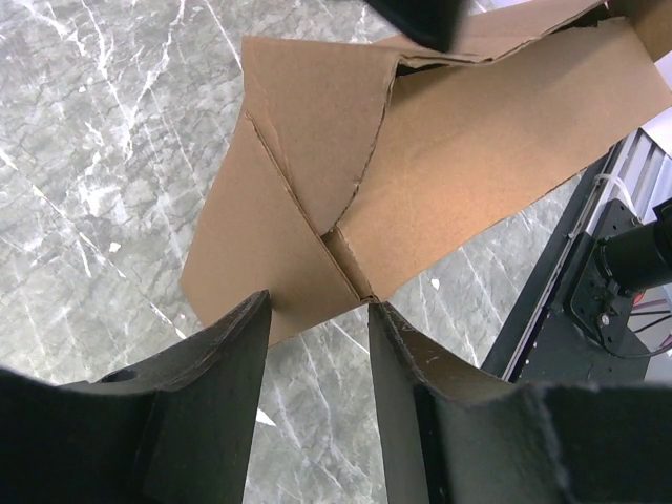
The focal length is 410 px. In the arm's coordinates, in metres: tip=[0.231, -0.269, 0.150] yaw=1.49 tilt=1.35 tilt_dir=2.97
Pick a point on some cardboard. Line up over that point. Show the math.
Cardboard: pixel (397, 172)
Spot straight below the gripper: (318, 303)
Offset right in the picture ≈ 0.009 m
Offset up in the picture ≈ 0.030 m
Picture right, in the arm's axes = (cos(yaw), sin(yaw)) = (cos(1.49), sin(1.49)) = (0.081, 0.997)
Picture up, in the arm's axes = (-sin(yaw), cos(yaw)) = (-0.997, 0.081)
Move = offset right × picture right + offset up × picture up = 0.009 × (0.081, 0.997) + 0.030 × (-0.997, 0.081) = (-0.029, 0.011) m
New position = tip + move = (0.231, -0.269) + (-0.029, 0.011) = (0.202, -0.258) m
Length of the move = √((-0.029)² + 0.011²) = 0.031 m
Lined up to begin with (within 0.02 m)? 0.031 ≥ 0.02, so no
